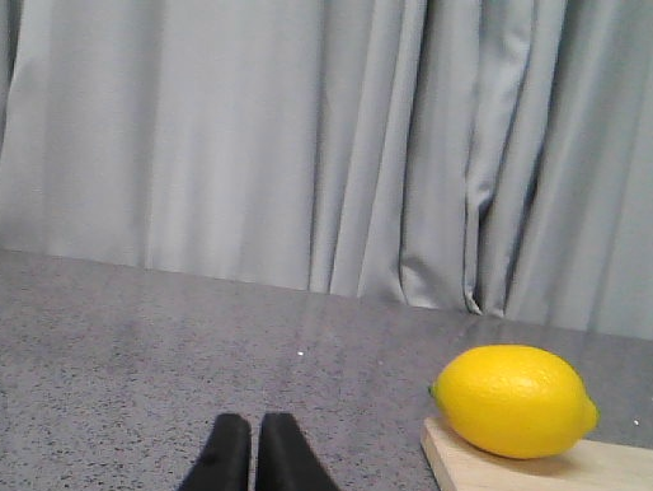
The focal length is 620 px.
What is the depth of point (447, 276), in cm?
72.7
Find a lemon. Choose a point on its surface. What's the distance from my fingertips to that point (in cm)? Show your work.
Where the fingertips would meet: pixel (253, 458), depth ≈ 11.6 cm
Lemon: pixel (513, 400), depth ≈ 35.7 cm
Ahead = object depth − fingertip depth = 35.7 − 11.6 = 24.1 cm
Right of the fingertips ≈ 14.6 cm
Down from the fingertips ≈ 3.5 cm
Total distance = √(ahead² + right² + down²) = √(24.1² + 14.6² + 3.5²) = 28.4 cm
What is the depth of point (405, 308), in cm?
72.6
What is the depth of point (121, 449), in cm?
36.8
